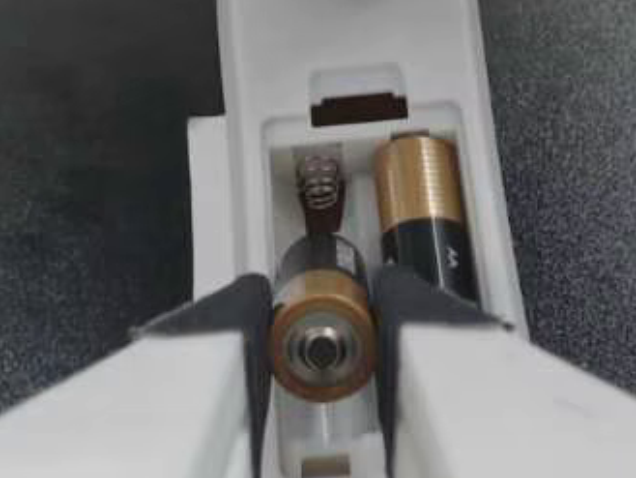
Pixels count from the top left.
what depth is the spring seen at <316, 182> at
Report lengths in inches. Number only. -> 8.0
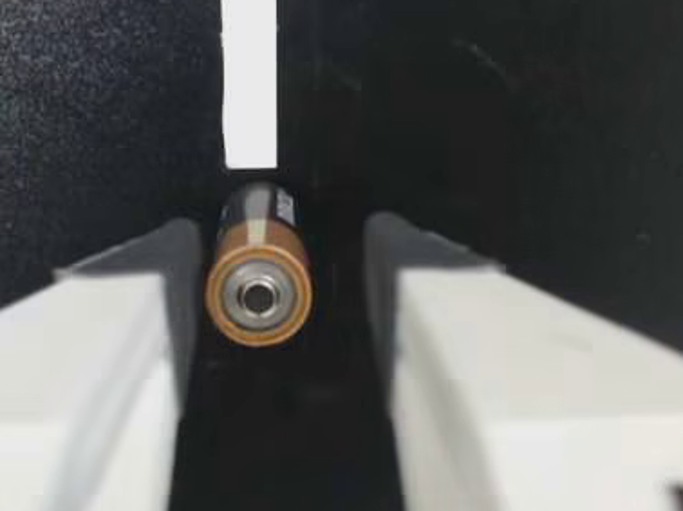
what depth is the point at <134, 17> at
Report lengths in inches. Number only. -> 7.4
